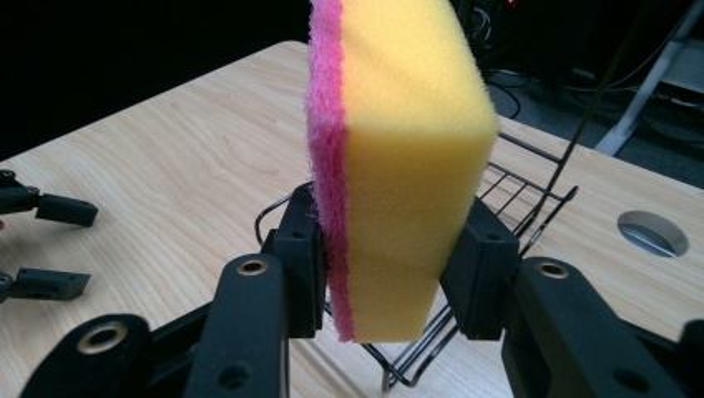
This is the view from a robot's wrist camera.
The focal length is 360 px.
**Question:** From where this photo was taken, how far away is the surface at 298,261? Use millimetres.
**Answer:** 75

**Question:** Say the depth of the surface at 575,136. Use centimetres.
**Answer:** 25

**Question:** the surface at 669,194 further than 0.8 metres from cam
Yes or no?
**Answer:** No.

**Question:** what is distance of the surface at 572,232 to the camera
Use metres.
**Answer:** 0.30

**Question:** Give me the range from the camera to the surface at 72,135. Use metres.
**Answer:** 0.43

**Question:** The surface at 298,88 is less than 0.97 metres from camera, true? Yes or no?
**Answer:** Yes.

